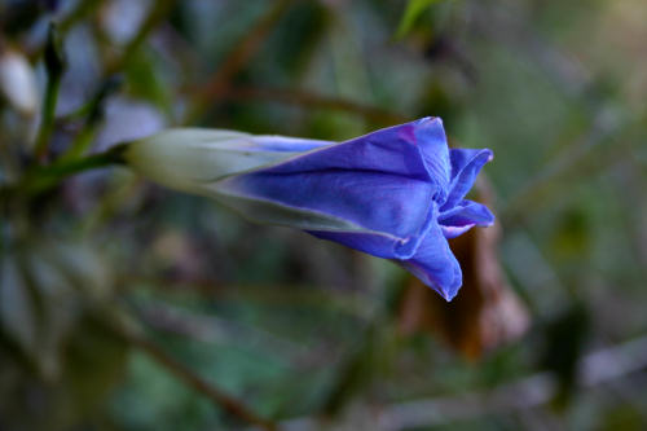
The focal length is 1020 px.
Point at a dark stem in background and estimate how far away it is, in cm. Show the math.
Location: (198, 382)
Opposite edges: (120, 331), (277, 430)
Span in the image = √((277 - 120)² + (430 - 331)²) = 186 px
Physical span ≈ 4.1 cm
Depth = focal length × physical span / span in the image = 1020 × 4.1 / 186 = 22.5 cm
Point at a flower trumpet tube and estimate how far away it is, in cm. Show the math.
Location: (335, 188)
Opposite edges: (126, 152), (493, 216)
Span in the image = √((493 - 126)² + (216 - 152)²) = 373 px
Physical span ≈ 5.8 cm
Depth = focal length × physical span / span in the image = 1020 × 5.8 / 373 = 15.9 cm
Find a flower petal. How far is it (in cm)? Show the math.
Location: (361, 184)
Opposite edges: (214, 189), (447, 179)
Span in the image = √((447 - 214)² + (189 - 179)²) = 233 px
Physical span ≈ 3.6 cm
Depth = focal length × physical span / span in the image = 1020 × 3.6 / 233 = 15.8 cm
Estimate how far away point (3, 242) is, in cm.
21.9
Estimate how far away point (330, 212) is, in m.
0.16
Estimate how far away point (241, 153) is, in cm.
17.3
